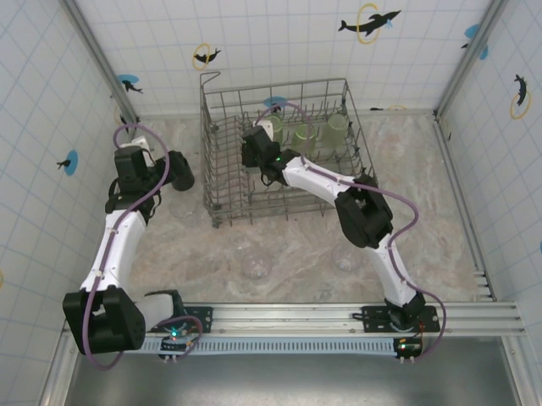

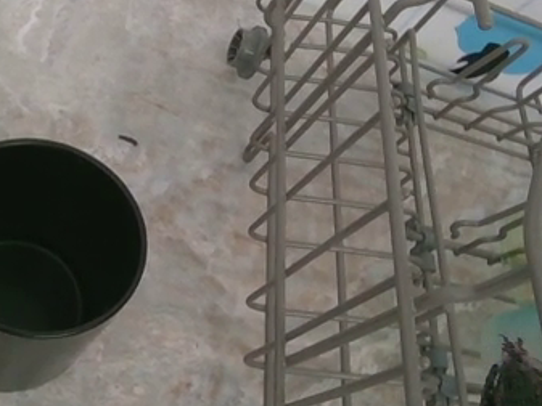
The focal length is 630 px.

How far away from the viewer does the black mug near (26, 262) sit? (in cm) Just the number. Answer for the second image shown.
30.4
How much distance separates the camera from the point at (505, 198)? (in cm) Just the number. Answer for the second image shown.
51.2
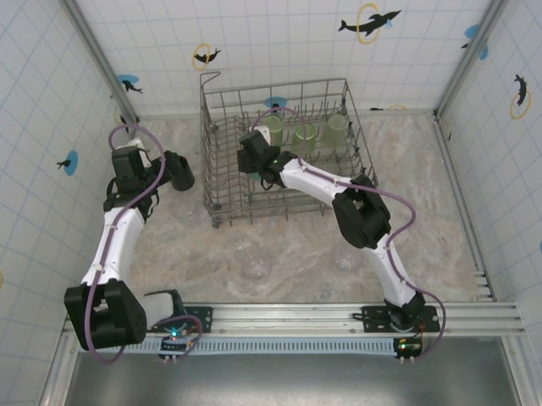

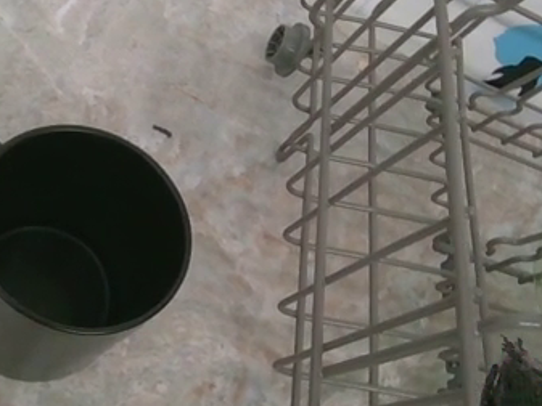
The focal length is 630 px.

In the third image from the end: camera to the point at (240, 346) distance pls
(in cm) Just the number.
34.9
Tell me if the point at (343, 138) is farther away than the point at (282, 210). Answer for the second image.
Yes.
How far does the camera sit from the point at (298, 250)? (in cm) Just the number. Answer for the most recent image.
38.2
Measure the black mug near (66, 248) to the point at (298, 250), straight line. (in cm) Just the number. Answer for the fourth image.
14.1
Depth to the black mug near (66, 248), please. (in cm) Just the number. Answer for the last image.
30.2
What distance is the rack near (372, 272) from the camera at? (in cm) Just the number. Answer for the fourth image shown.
39.0
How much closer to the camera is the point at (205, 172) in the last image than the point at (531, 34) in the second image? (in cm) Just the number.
18.5
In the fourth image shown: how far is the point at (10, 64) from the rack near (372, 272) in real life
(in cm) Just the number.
24.3
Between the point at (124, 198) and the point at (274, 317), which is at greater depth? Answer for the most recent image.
point at (274, 317)
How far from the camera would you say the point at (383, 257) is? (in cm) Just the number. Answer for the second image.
42.0
